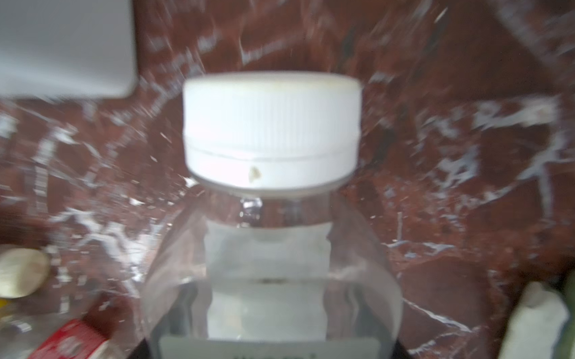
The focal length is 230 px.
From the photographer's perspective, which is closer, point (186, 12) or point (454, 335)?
point (186, 12)

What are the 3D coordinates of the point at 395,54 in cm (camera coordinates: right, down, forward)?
(7.0, -7.7, 15.6)

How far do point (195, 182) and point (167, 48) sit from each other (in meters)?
0.09

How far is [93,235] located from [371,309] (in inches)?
8.43

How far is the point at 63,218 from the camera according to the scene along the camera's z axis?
170mm

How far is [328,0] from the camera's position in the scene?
149 mm

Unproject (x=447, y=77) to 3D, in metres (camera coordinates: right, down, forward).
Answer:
(0.104, -0.063, 0.159)

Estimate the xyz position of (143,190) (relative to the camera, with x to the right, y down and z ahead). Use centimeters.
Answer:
(-11.2, 0.8, 16.7)

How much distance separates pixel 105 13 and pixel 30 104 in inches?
3.70

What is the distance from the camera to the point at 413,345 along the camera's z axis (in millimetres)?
192

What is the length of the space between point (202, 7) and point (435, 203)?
206 millimetres

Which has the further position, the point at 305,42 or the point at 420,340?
the point at 420,340

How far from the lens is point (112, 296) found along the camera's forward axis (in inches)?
7.15

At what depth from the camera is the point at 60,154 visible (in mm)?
161

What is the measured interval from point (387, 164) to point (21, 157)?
28.0cm

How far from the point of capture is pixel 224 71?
0.507 feet

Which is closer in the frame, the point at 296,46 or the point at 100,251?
the point at 296,46

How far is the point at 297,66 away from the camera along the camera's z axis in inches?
6.11

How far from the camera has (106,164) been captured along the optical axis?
16.3 cm

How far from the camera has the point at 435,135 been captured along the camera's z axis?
0.17 m

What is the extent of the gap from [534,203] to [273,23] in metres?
0.21
